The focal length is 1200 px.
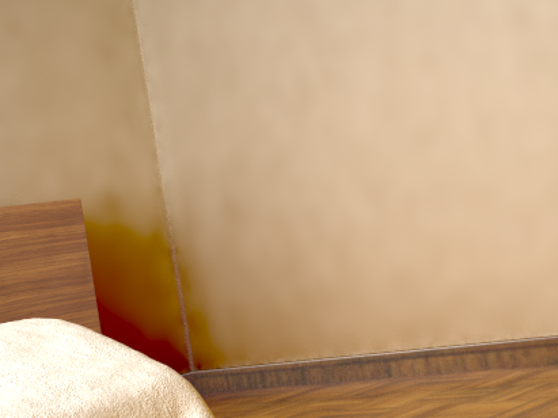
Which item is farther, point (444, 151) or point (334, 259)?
point (334, 259)

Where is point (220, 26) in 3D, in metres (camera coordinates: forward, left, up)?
(5.24, 0.26, 0.80)

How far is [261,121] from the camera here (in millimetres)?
5123

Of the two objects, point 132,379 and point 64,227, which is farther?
point 64,227

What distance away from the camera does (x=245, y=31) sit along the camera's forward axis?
514 centimetres

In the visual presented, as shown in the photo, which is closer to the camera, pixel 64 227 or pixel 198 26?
pixel 64 227

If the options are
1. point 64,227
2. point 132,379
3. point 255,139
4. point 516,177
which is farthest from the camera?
point 255,139

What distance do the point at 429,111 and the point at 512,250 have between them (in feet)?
2.00

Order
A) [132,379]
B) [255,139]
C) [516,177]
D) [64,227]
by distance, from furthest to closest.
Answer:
[255,139] > [64,227] > [516,177] > [132,379]

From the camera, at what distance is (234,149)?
5.26 m

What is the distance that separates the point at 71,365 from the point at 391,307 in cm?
258

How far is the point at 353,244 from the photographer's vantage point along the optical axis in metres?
4.83

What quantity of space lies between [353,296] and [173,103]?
1.32m

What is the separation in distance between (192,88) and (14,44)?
0.80 metres

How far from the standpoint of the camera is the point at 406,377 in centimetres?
464

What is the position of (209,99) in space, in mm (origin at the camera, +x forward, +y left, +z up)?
(5336, 308, 488)

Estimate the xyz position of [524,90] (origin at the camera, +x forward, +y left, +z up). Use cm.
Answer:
(420, -87, 42)

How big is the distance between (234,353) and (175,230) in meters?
0.64

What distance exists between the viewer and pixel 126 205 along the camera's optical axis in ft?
17.9

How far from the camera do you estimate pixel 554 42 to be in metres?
4.09

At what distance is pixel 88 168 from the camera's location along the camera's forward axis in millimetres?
5330

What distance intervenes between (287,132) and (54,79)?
107cm

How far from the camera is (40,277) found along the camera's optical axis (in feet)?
15.0
